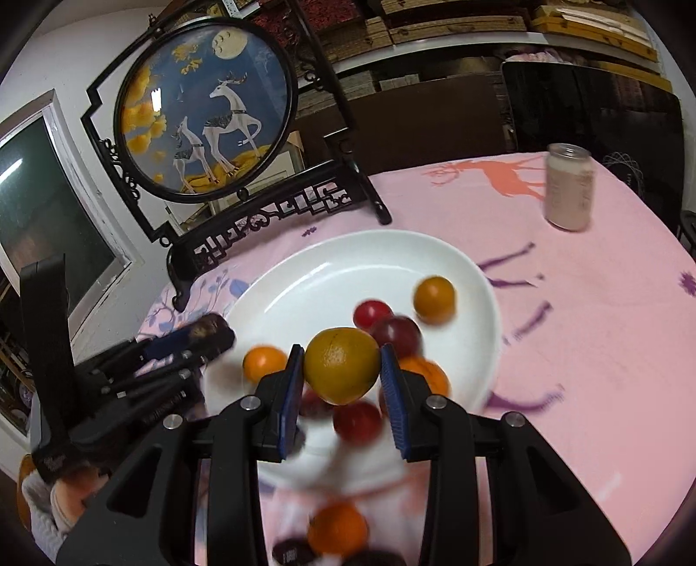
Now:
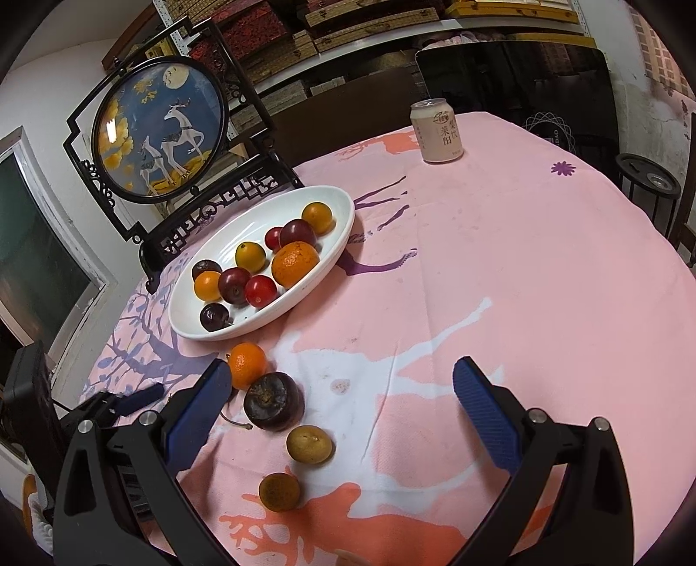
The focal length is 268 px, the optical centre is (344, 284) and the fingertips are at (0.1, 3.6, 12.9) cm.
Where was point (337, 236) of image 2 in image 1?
[464, 337]
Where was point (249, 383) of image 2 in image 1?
[347, 558]
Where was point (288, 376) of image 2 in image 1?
[397, 555]
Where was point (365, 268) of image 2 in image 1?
[503, 405]
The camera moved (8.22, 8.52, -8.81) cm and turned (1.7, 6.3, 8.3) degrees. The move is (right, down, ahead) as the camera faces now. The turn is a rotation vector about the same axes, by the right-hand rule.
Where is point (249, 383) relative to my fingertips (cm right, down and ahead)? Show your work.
Same point in image 1: (347, 558)
Lens distortion: too large to triangulate
Depth ≈ 18.0 cm
Right of the camera ≈ -7.0 cm
Down from the camera ≈ 7.3 cm
From the fingertips = (right, down, depth) - fingertips = (-7.0, 7.3, 18.0) - (0.1, 3.6, 12.9) = (-7.1, 3.7, 5.1) cm
Between the fingers? no
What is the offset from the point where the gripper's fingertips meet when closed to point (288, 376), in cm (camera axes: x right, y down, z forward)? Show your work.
Same point in image 1: (397, 555)
Lens distortion: too large to triangulate
Depth ≈ 17.2 cm
Right of the camera ≈ -3.8 cm
Down from the camera ≈ 6.3 cm
From the fingertips = (right, down, depth) - fingertips = (-3.8, 6.3, 17.2) - (0.1, 3.6, 12.9) = (-3.9, 2.7, 4.3) cm
Between the fingers? no
